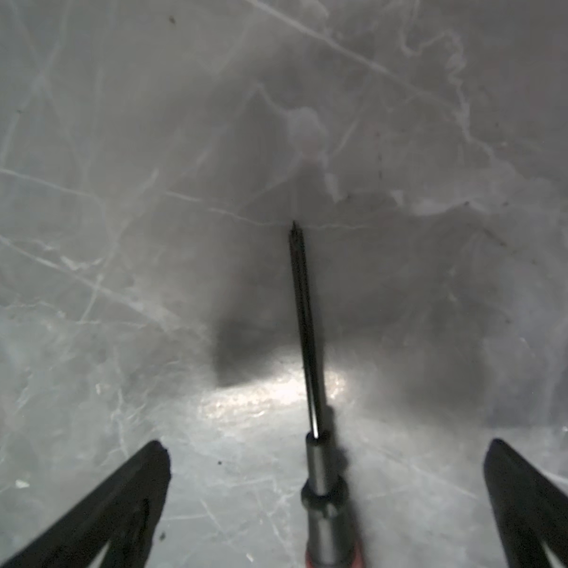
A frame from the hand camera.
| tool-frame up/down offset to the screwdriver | down by 4 cm |
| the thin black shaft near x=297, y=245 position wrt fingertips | left by 1 cm, then up by 5 cm, then forward by 3 cm |
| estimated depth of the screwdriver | 11 cm |
